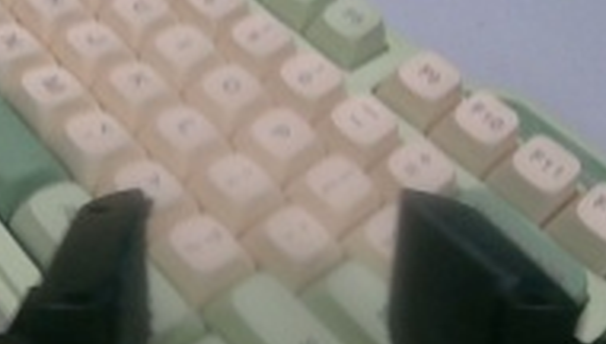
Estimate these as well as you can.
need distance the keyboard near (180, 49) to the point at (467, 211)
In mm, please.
Around 109 millimetres.

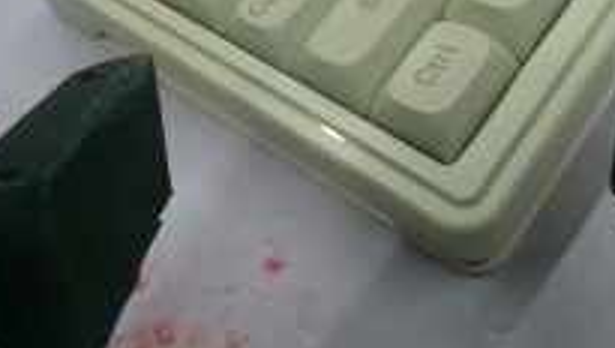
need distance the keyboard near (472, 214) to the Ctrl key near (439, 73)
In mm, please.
Around 24 millimetres.

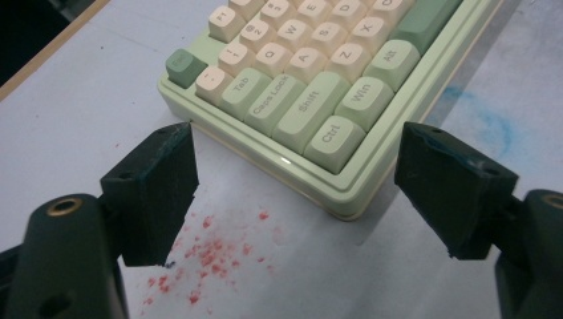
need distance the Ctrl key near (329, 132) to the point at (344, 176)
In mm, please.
Around 19 millimetres.

